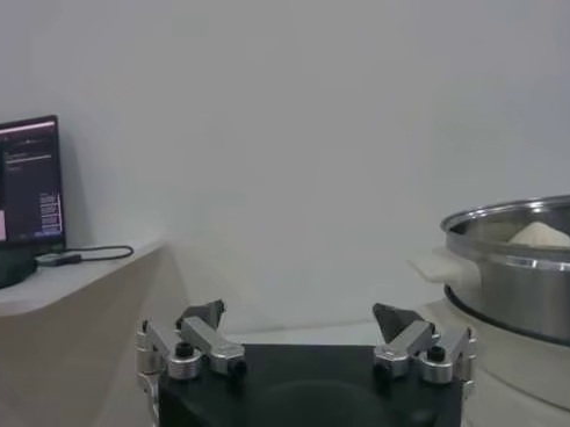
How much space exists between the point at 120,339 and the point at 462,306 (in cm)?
68.3

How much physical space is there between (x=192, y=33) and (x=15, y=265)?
18.98 inches

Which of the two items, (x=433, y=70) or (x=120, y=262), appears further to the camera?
(x=433, y=70)

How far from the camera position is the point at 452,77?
0.646 metres

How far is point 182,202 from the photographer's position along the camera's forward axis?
2.404 feet

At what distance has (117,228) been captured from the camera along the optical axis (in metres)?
0.756

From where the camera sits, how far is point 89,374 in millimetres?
808

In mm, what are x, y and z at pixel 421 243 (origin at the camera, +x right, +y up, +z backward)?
(245, -53, -681)

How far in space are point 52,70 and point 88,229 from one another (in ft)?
1.044

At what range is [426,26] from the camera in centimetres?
64.4

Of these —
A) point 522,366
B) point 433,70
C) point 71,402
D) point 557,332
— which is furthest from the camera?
point 71,402

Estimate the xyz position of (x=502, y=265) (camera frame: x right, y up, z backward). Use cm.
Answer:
(17.9, -4.3, -31.3)

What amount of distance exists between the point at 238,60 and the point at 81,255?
42.6cm

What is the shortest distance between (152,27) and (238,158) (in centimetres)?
29.2

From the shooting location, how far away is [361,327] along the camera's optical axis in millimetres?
687

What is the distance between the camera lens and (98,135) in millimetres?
742

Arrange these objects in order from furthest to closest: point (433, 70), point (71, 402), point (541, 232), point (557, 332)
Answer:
point (71, 402) → point (433, 70) → point (541, 232) → point (557, 332)

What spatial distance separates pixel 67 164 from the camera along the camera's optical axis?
0.756 m

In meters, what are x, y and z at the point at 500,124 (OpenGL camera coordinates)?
(0.365, 0.150, -0.642)

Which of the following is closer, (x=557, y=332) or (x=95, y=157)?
(x=557, y=332)

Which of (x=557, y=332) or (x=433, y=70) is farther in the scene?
(x=433, y=70)

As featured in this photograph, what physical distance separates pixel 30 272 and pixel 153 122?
1.109 ft

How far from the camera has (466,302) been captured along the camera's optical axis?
36.5 cm
